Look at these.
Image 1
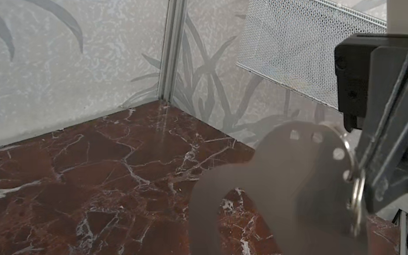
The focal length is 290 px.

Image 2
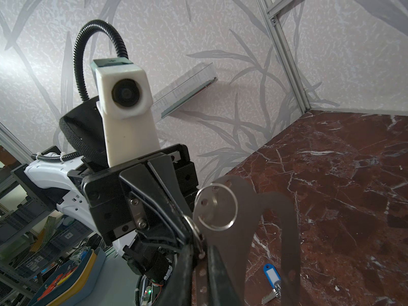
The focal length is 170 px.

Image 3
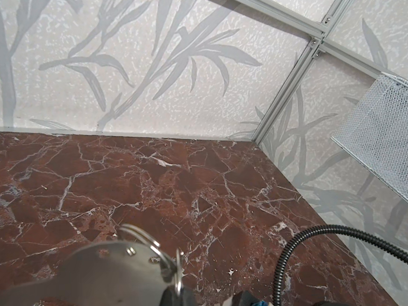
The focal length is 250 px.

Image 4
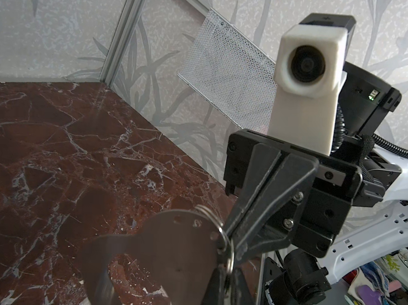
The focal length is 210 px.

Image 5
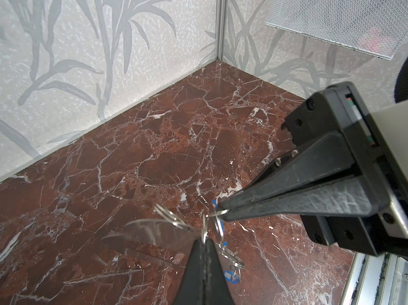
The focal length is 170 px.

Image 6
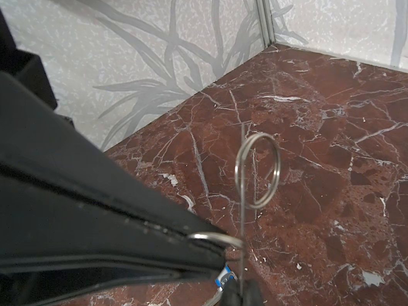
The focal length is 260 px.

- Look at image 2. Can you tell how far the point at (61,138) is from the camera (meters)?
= 0.632
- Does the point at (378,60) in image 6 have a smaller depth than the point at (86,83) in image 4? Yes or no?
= yes
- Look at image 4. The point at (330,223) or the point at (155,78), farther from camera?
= point at (155,78)
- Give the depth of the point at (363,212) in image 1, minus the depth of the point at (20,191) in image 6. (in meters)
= 0.034
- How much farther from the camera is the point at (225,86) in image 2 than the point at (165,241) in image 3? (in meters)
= 0.243
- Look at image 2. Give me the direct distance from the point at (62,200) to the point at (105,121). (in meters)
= 0.384
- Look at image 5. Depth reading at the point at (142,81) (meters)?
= 0.639
